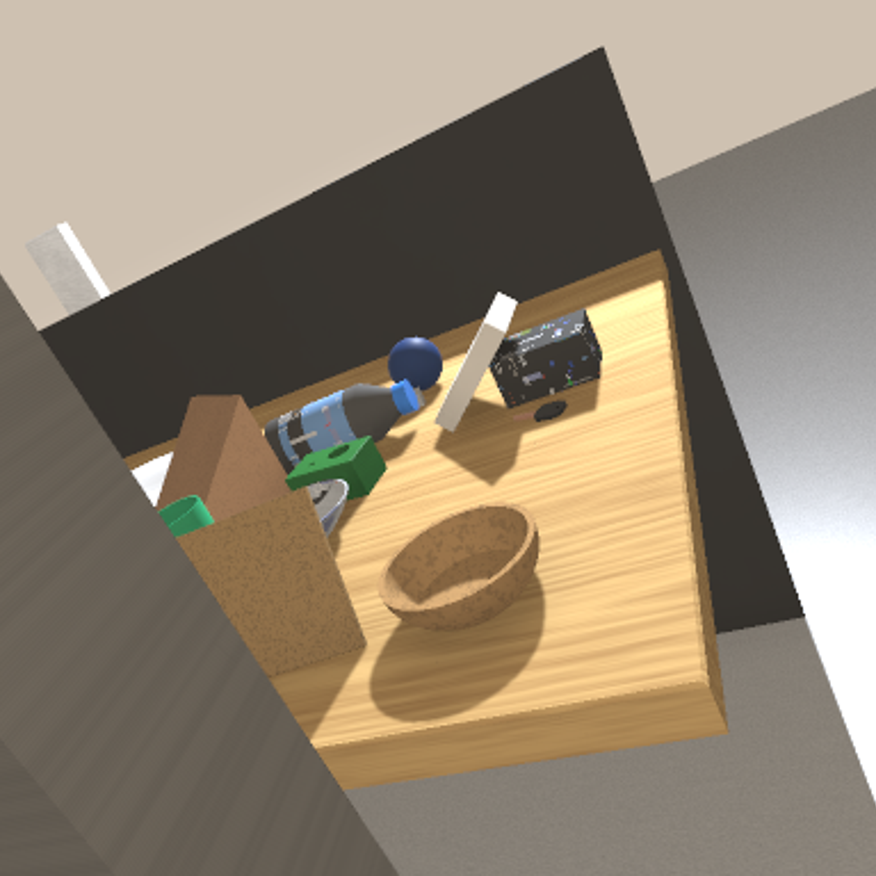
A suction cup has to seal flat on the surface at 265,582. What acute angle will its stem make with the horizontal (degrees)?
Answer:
22
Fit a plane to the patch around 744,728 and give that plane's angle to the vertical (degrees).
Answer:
90
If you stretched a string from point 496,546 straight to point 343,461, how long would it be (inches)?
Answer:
8
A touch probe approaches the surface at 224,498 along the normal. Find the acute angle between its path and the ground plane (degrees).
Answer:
0
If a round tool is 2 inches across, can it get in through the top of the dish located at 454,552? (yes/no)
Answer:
yes
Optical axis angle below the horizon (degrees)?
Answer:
20
